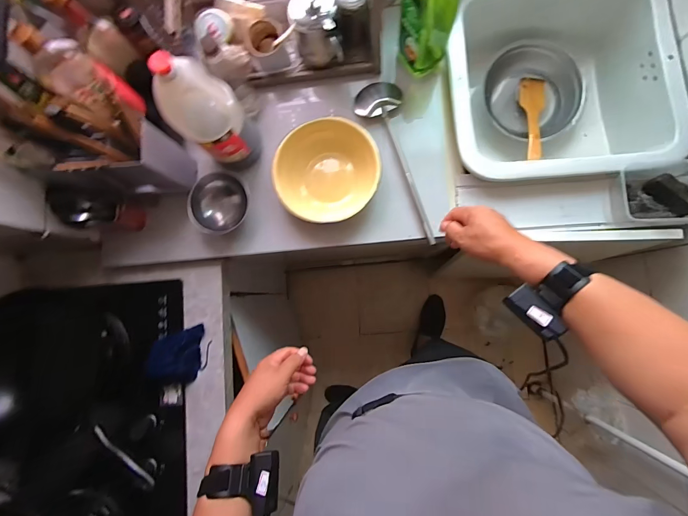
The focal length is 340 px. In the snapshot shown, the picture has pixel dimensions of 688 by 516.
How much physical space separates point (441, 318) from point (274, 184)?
1038 mm

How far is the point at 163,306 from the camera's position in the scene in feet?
2.606

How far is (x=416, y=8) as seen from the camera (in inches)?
24.38

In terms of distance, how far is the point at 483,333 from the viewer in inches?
55.12

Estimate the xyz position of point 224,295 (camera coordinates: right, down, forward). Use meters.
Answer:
(-0.288, 0.089, 0.818)

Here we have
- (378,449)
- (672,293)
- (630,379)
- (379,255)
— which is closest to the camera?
(378,449)

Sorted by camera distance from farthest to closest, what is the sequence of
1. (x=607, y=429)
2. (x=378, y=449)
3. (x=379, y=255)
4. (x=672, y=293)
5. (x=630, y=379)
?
(x=379, y=255)
(x=607, y=429)
(x=672, y=293)
(x=630, y=379)
(x=378, y=449)

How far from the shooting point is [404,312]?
1.525 metres

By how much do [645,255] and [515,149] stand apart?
0.419 metres

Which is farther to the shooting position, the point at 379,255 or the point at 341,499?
the point at 379,255

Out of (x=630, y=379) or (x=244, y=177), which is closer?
(x=630, y=379)

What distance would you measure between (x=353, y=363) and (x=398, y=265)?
0.476m

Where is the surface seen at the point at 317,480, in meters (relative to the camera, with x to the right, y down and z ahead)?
(-0.026, 0.218, 0.335)

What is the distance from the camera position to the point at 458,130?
2.390ft

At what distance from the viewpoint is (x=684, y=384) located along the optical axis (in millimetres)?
324

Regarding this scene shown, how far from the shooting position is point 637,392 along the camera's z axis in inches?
14.02

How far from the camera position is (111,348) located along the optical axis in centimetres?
77.8

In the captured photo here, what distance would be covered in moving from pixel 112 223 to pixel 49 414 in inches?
16.51

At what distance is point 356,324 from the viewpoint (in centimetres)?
152.4

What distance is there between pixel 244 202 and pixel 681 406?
28.87 inches

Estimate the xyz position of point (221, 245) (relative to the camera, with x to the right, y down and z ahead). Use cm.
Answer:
(-28.9, -3.0, 80.4)

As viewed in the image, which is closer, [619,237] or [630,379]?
[630,379]

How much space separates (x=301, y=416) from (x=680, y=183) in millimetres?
1365
